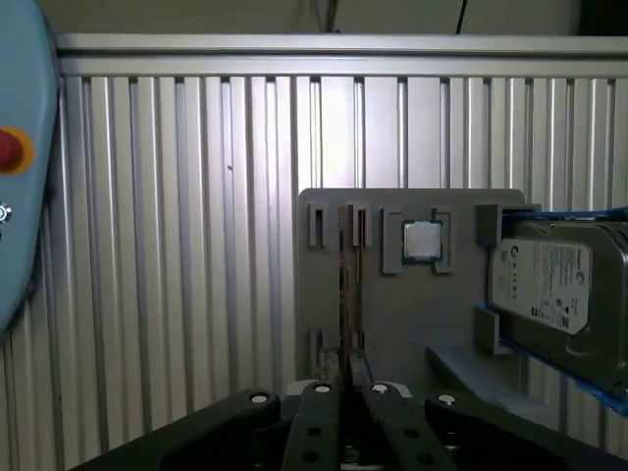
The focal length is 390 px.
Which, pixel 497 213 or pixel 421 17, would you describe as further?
pixel 421 17

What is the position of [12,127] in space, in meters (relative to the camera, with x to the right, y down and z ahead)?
(-0.234, -0.087, 0.296)

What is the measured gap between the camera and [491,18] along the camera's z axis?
35.4cm

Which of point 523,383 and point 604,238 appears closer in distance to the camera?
point 604,238

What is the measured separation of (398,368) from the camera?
0.35 meters

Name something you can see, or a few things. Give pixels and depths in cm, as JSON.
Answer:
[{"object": "red button", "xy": [15, 158], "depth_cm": 29.3}, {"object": "square silver processor chip", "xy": [422, 238], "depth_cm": 33.4}]

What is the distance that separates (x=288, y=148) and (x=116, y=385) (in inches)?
10.31

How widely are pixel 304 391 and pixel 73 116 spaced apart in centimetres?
33.4

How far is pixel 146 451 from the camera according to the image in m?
0.08

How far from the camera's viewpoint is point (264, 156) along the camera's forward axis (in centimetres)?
34.2

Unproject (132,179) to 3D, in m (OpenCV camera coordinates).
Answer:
(-0.159, -0.053, 0.337)

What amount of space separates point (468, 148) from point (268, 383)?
0.28 meters

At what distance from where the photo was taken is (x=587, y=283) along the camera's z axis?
0.765 feet

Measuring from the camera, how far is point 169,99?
33.4 cm

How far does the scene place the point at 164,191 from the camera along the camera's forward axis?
338 millimetres

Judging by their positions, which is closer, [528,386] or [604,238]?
[604,238]

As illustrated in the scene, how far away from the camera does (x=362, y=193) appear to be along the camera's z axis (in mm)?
341

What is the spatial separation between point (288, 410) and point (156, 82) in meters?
0.32
